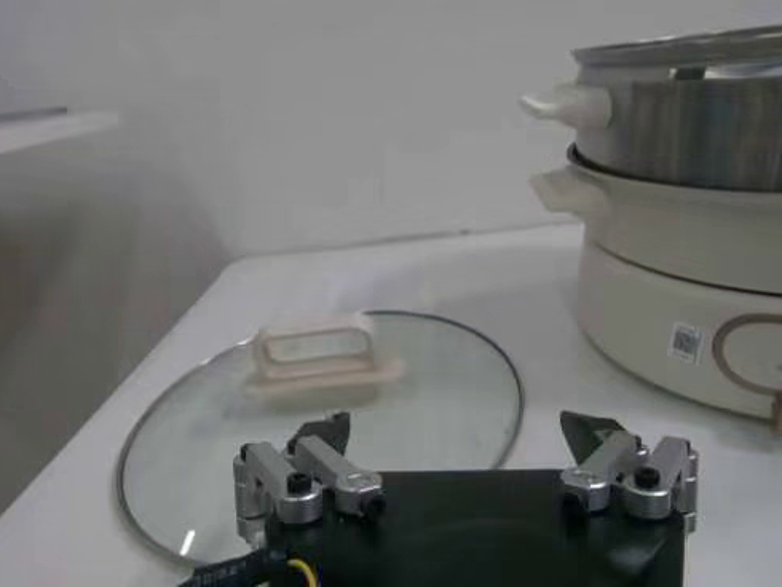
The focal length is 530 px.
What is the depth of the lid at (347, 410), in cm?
36.6
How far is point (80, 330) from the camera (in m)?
0.768
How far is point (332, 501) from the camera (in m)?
0.154
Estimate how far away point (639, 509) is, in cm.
14.2
